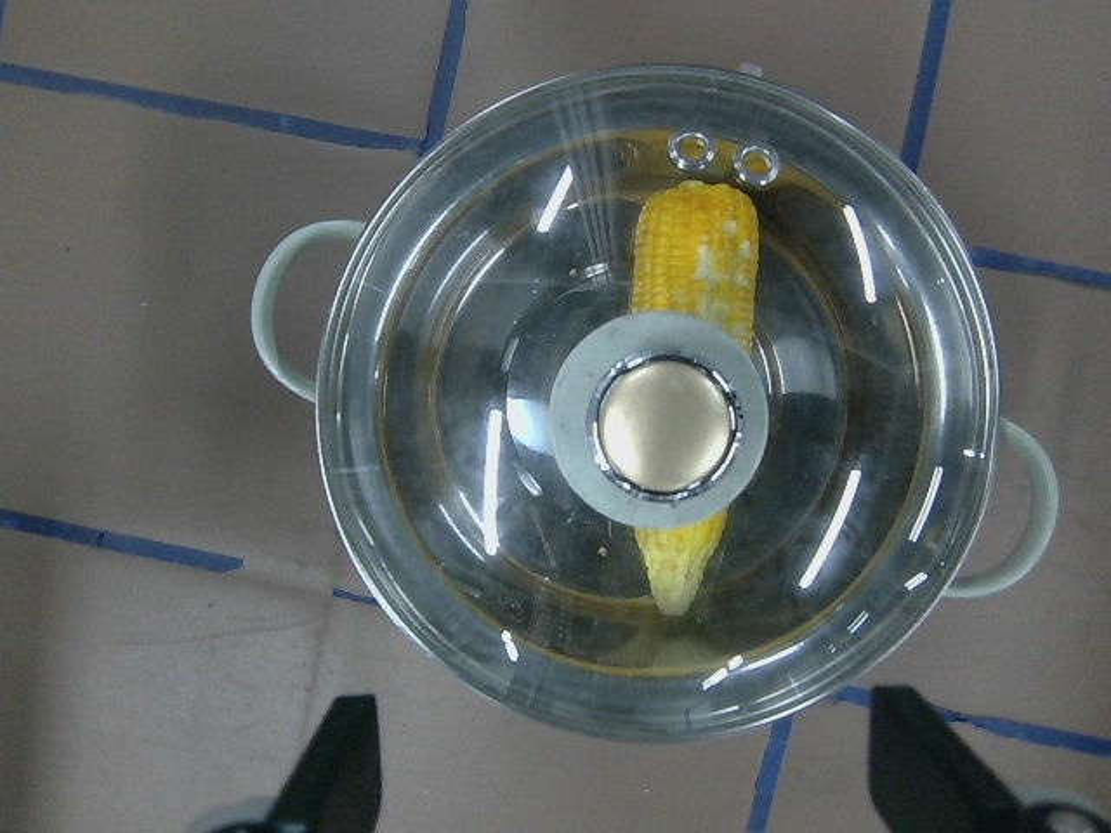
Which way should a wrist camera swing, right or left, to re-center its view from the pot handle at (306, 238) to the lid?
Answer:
Right
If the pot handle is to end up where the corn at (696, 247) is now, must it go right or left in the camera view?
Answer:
Right
